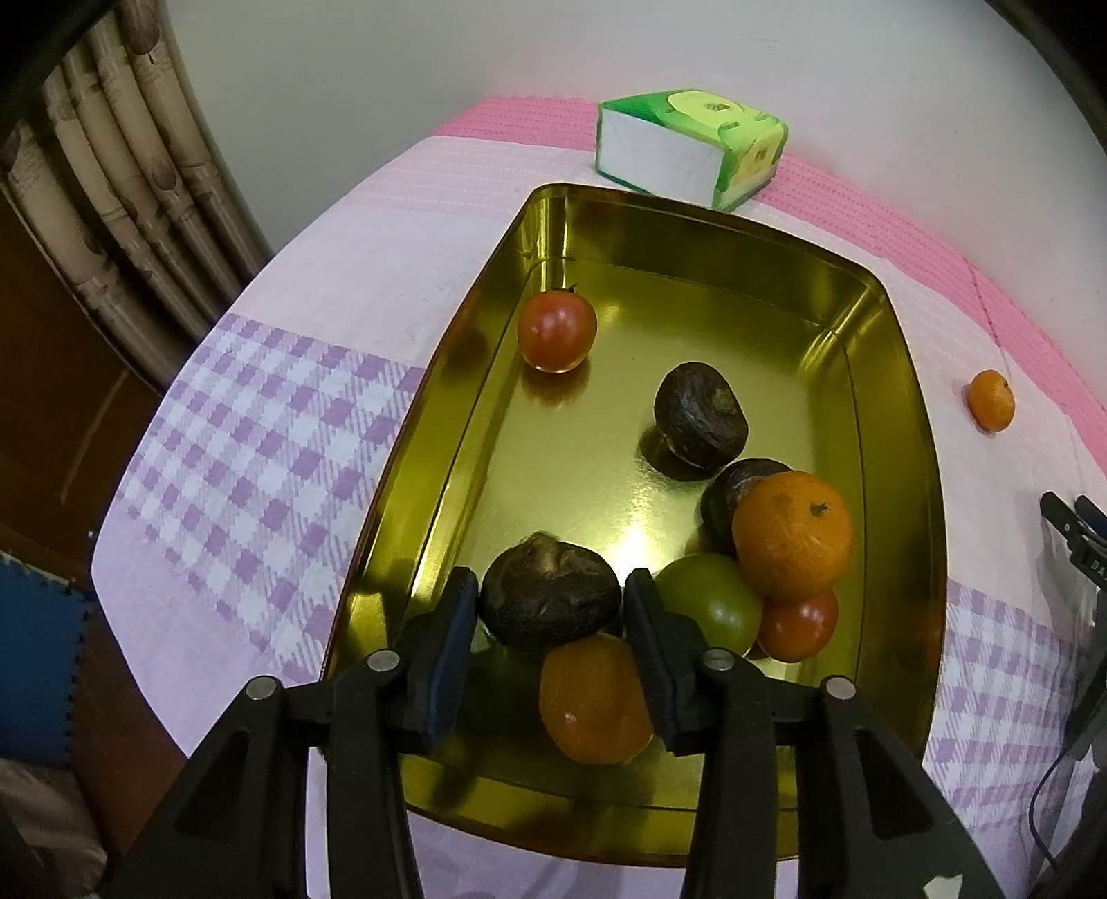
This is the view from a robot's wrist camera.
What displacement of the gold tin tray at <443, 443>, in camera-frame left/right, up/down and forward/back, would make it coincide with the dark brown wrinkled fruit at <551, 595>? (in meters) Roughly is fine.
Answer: right: 0.04 / down: 0.04 / back: 0.04
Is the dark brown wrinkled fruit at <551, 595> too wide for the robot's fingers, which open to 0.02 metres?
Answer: Yes.
